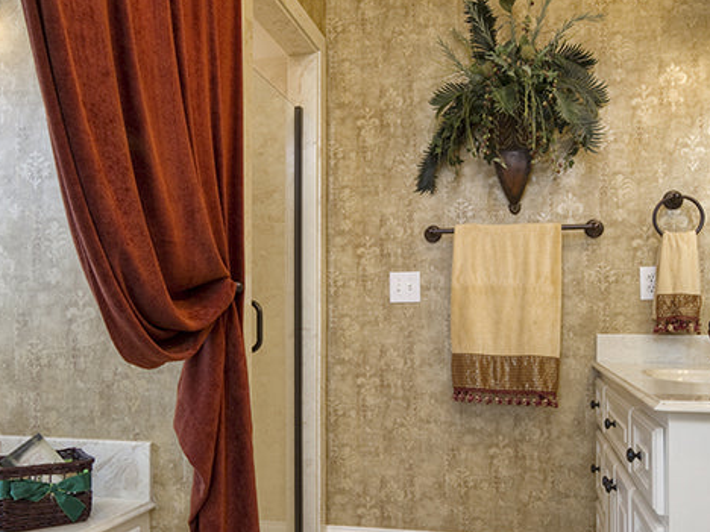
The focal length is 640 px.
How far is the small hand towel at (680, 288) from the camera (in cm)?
225.6
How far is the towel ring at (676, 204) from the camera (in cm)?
235.7
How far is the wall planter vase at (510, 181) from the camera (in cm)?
241.0
